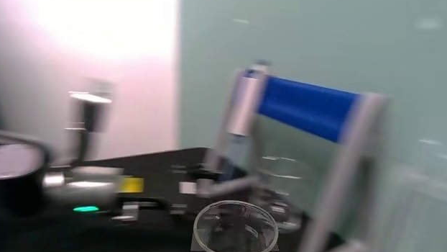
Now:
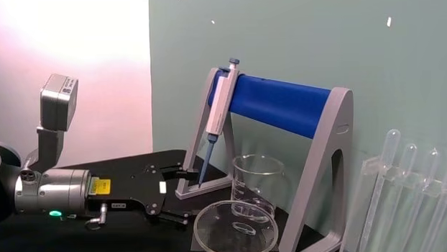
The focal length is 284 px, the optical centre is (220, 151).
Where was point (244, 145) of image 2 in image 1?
[269, 146]
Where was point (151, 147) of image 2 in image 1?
[177, 144]
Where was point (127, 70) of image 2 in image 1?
[155, 68]
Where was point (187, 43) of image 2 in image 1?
[215, 42]
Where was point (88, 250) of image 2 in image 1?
[115, 245]
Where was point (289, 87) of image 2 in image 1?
[320, 91]
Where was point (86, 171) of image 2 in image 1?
[116, 169]
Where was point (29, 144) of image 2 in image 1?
[61, 138]
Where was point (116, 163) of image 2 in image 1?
[142, 160]
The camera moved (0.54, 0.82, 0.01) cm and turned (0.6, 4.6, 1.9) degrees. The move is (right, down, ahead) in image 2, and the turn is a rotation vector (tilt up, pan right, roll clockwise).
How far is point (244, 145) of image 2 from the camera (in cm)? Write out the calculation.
In image 1: (269, 146)
Lens distortion: small
Corrected for the turn = (269, 146) rotated by (-0.6, -4.6, -1.9) degrees = (246, 148)
Disparity in y = 148 - 145 = 3 px, too small to triangulate
Depth by eye ≈ 67.7 cm
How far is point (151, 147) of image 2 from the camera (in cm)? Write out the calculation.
In image 1: (177, 144)
Lens distortion: small
Corrected for the turn = (177, 144) rotated by (-0.6, -4.6, -1.9) degrees = (153, 149)
Disparity in x = 153 - 151 = 2 px, too small to triangulate
Depth by eye ≈ 117.5 cm
